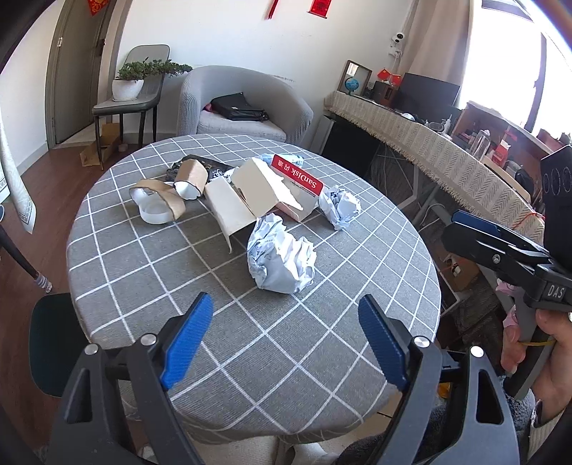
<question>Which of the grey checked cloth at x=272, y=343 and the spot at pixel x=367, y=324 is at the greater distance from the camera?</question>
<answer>the grey checked cloth at x=272, y=343</answer>
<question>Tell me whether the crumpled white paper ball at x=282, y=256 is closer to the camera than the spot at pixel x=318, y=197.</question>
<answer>yes</answer>
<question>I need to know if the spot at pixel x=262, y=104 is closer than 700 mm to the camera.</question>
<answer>no</answer>
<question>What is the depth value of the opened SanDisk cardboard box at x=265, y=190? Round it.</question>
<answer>18 cm</answer>
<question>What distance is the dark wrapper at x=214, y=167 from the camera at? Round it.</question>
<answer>25 cm</answer>
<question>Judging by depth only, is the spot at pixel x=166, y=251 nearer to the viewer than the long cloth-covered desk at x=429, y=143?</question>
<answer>yes</answer>
